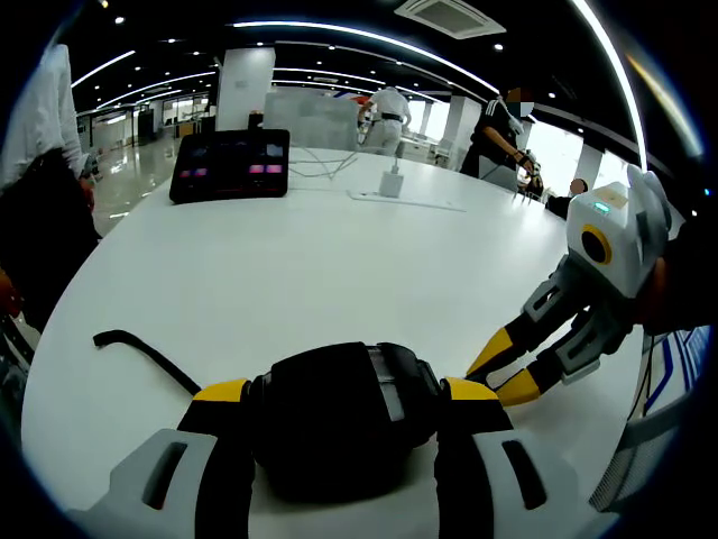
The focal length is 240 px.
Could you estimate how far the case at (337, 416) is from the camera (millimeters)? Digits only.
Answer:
70
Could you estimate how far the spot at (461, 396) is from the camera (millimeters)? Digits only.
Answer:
82
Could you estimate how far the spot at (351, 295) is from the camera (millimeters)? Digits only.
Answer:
232
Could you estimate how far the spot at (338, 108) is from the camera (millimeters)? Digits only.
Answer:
923
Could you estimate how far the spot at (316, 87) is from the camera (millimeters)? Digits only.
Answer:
4691
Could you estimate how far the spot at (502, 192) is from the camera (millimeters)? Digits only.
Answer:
1053
